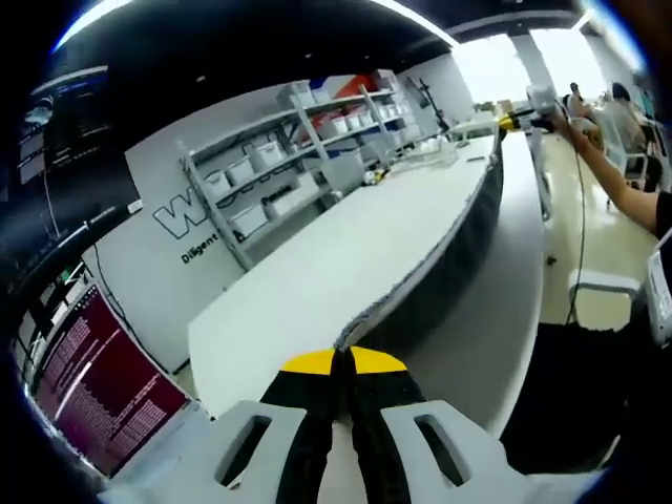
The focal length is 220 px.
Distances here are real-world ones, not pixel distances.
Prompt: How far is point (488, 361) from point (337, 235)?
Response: 79 centimeters.

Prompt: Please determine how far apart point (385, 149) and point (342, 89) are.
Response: 172 centimeters.

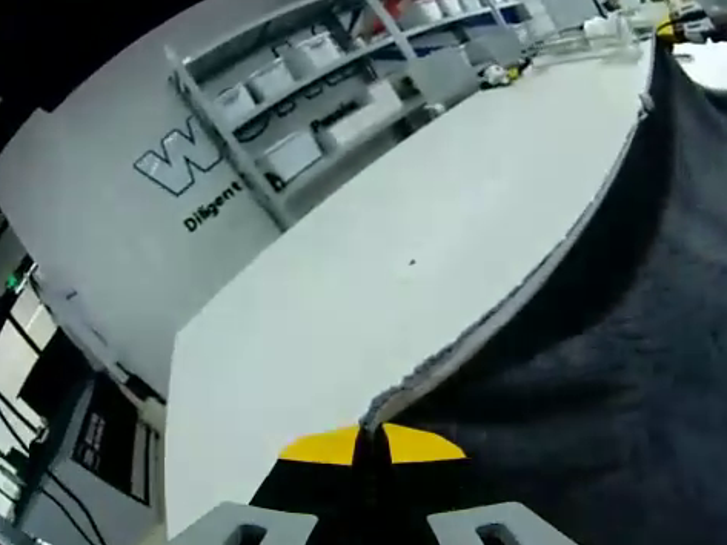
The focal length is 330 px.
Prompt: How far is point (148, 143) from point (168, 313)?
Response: 134 centimeters.

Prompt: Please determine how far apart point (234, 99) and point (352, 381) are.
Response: 212 centimeters.

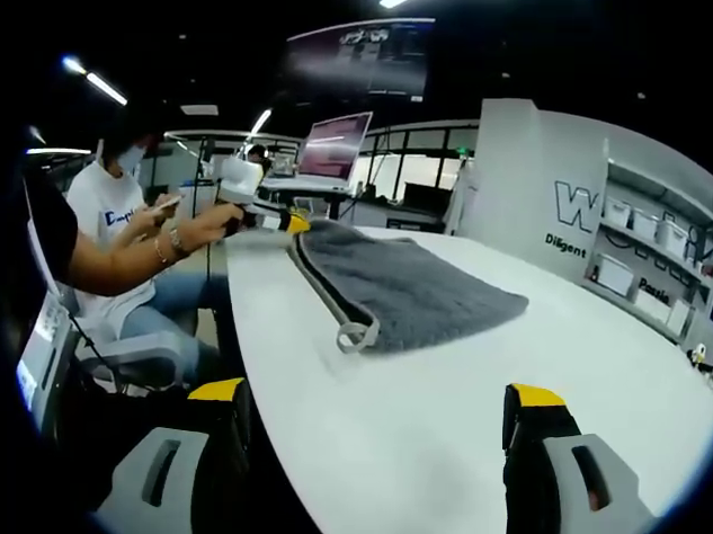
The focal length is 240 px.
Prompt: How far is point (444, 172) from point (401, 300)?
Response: 416 centimeters.

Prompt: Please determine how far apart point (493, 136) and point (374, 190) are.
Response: 174 centimeters.

